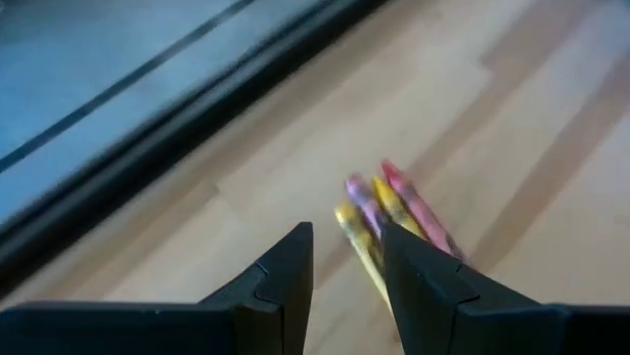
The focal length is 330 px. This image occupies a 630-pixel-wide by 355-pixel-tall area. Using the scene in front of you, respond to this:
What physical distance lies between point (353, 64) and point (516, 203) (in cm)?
11.0

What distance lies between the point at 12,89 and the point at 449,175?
2081mm

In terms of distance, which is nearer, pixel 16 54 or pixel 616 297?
pixel 616 297

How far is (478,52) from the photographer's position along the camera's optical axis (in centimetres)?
18.1

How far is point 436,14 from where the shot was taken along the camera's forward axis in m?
0.20

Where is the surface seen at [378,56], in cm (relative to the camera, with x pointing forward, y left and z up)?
(18.9, -3.6, 6.9)

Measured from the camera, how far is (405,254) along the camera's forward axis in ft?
0.27

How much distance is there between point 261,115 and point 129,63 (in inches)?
65.80

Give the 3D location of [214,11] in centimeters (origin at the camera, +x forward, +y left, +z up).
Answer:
(164.9, 49.9, 82.1)

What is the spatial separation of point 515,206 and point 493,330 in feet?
0.35

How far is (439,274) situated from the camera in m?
0.07

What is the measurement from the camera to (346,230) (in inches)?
5.61

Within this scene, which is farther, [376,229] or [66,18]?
[66,18]

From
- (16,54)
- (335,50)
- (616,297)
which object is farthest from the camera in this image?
(16,54)

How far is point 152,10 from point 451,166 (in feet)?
6.55

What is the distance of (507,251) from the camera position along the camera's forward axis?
0.13 meters

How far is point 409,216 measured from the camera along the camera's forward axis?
0.14 meters

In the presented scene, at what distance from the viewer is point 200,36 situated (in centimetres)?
154.0

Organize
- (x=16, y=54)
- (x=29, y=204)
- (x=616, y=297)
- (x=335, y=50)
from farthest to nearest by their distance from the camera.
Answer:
(x=16, y=54)
(x=335, y=50)
(x=29, y=204)
(x=616, y=297)

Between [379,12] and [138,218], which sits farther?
[379,12]

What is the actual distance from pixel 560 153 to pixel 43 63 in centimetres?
212.7

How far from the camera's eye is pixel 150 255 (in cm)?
15.0

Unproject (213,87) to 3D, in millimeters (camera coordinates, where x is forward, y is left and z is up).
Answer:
(172, 53, 46)
